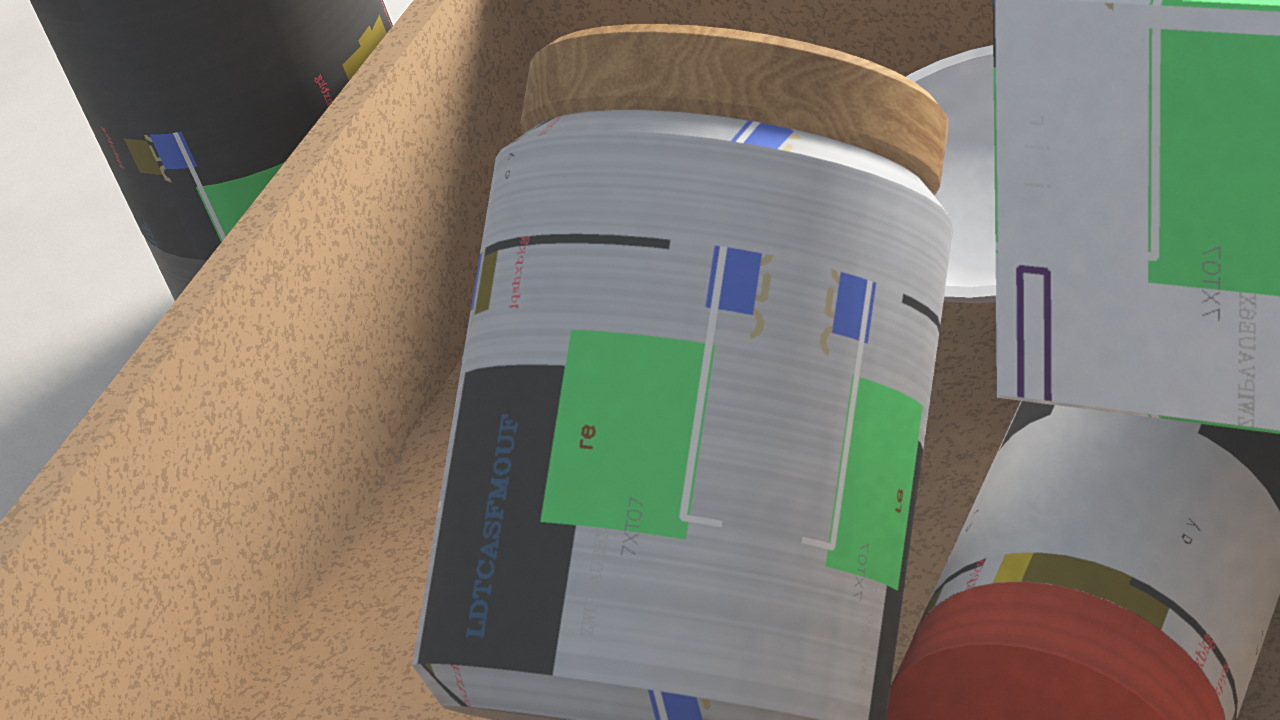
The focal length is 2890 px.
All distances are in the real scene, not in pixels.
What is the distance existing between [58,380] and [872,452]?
0.33m

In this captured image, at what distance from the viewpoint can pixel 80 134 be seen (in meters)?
0.84

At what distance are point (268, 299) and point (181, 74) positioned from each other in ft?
0.21

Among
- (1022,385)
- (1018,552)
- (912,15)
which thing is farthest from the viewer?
(912,15)

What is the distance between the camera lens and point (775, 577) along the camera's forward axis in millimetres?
458

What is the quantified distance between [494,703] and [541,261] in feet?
0.24

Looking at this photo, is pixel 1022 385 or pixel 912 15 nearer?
pixel 1022 385

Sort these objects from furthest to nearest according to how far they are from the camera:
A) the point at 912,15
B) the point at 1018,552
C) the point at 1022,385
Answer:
the point at 912,15 → the point at 1018,552 → the point at 1022,385

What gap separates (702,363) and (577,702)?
0.187ft

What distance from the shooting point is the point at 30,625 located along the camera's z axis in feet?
1.82

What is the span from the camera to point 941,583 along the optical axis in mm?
504

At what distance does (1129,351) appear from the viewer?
44.2cm

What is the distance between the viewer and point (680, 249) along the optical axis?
0.46 meters

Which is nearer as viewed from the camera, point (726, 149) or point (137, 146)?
point (726, 149)

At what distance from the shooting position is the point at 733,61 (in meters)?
0.47

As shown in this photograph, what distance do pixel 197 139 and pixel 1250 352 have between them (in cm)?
30.4

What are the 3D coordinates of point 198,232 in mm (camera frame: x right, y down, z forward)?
(-104, -30, 681)

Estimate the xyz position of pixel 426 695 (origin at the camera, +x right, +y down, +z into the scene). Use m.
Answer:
(-0.044, 0.069, 0.595)

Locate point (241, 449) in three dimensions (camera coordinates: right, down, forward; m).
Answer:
(-0.084, 0.019, 0.613)

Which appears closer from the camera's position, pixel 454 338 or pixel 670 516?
pixel 670 516

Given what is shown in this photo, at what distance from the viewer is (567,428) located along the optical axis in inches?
18.22

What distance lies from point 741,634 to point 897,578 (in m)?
0.04

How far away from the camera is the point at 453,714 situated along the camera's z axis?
588mm
